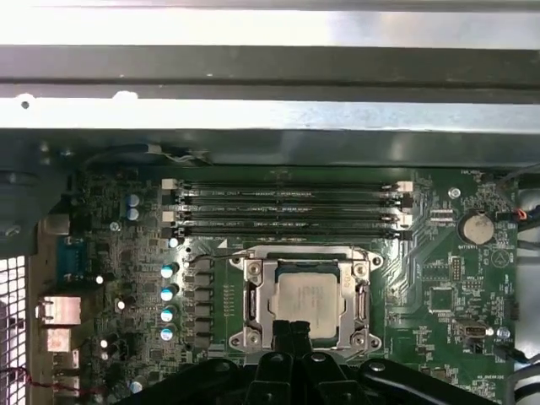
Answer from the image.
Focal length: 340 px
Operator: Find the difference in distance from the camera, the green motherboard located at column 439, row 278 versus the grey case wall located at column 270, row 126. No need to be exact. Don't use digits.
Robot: Six inches.
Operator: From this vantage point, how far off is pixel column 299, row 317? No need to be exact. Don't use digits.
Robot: Nine inches.
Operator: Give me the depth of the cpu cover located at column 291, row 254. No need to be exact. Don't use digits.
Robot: Nine inches.
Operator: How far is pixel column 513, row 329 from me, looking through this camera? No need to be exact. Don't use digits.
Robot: Nine inches.
